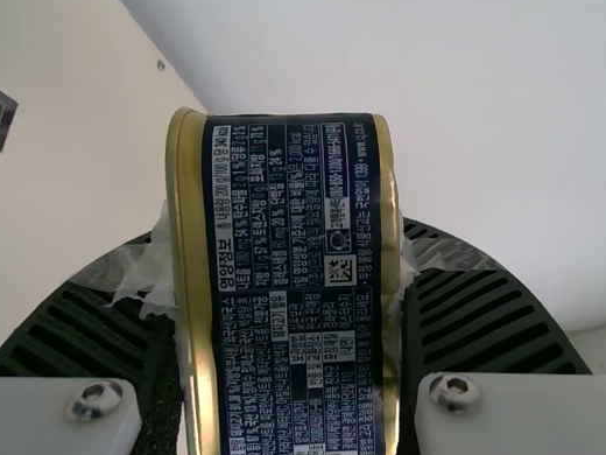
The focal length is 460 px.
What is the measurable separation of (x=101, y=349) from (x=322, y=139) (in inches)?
2.28

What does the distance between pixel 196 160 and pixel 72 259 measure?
1.576 ft

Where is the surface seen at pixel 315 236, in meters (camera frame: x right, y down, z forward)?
(0.003, 0.002, 0.095)

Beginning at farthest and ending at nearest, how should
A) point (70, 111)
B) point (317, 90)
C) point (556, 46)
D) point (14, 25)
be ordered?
point (317, 90)
point (556, 46)
point (70, 111)
point (14, 25)

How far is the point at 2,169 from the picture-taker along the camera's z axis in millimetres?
424

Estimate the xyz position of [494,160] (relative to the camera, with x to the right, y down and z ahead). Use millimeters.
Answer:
(385, -134, 889)

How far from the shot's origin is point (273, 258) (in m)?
0.095

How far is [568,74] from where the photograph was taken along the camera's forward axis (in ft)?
2.129

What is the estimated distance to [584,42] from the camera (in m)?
0.594

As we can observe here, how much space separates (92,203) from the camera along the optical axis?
1.753ft

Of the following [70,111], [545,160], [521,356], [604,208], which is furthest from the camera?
[604,208]

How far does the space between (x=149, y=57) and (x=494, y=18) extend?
1.533 ft

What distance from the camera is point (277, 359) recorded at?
0.099 metres

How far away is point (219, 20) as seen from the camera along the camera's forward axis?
2.057ft

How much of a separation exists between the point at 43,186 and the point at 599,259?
4.217ft

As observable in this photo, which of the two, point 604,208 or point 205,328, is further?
point 604,208

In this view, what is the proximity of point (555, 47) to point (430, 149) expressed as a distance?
294 millimetres

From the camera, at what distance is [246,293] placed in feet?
0.315

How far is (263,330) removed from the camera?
0.320 feet

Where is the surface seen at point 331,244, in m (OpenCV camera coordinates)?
(0.006, 0.003, 0.095)

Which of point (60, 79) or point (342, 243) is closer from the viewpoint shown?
point (342, 243)

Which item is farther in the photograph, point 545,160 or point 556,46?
point 545,160

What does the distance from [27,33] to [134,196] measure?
0.741 ft
